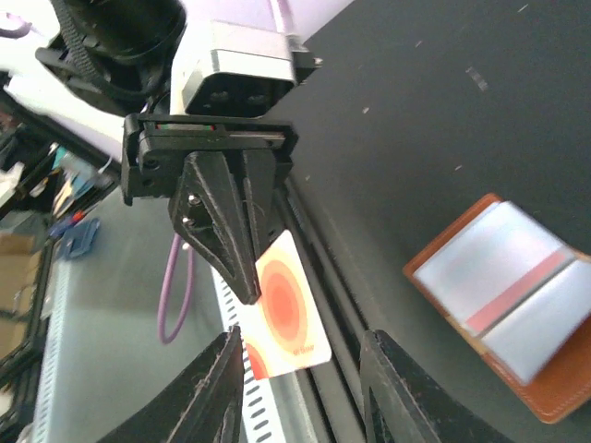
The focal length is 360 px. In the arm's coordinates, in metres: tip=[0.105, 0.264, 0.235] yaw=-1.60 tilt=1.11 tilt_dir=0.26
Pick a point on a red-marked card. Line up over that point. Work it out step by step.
Red-marked card: at (283, 334)
Spot straight below the gripper: (462, 417)
Gap right in the image ≈ -0.042 m
Gap up in the image ≈ 0.023 m
Image right, in the arm's axes = (cos(yaw), sin(yaw)) = (cos(-1.60), sin(-1.60)) = (-0.029, -1.000)
Image up, in the arm's axes = (-sin(yaw), cos(yaw)) = (1.000, -0.029)
Move = gap right · image right + gap up · image up = -0.042 · (-0.029, -1.000) + 0.023 · (1.000, -0.029) = (0.024, 0.041) m
New position = tip + move = (0.105, 0.264) + (0.024, 0.041) = (0.129, 0.305) m
Distance to move = √(0.024² + 0.041²) = 0.048 m
Already lined up (within 0.02 m)? 0.048 ≥ 0.02, so no
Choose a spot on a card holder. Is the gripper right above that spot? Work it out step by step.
Card holder: at (559, 389)
Spot straight below the gripper: (462, 417)
Gap right in the image ≈ 0.062 m
Gap up in the image ≈ 0.010 m
Image right, in the arm's axes = (cos(yaw), sin(yaw)) = (cos(-1.60), sin(-1.60)) = (-0.029, -1.000)
Image up, in the arm's axes = (-sin(yaw), cos(yaw)) = (1.000, -0.029)
Move = gap right · image right + gap up · image up = 0.062 · (-0.029, -1.000) + 0.010 · (1.000, -0.029) = (0.008, -0.062) m
New position = tip + move = (0.105, 0.264) + (0.008, -0.062) = (0.113, 0.202) m
Distance to move = √(0.008² + (-0.062)²) = 0.063 m
Lined up (within 0.02 m)? 0.063 ≥ 0.02, so no
